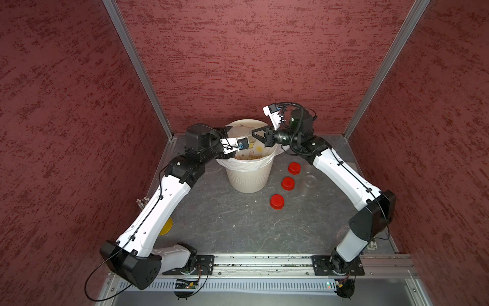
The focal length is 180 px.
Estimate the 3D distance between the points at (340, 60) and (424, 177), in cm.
61.8
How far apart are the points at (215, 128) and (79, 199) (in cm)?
50.1
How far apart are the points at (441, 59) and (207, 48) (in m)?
0.905
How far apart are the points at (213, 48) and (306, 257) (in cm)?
101.4
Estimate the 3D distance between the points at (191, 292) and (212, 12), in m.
1.096
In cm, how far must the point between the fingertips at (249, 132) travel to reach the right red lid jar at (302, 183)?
48.5
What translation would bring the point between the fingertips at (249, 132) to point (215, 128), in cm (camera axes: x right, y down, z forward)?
-11.8, -0.6, -7.7
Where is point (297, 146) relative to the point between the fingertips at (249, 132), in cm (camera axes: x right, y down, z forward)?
15.2, 5.5, -11.6
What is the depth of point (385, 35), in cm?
81.3
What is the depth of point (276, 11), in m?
0.734
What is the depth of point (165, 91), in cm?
103.3
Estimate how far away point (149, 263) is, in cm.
40.5
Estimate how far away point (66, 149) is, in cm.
56.2
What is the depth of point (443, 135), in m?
0.643
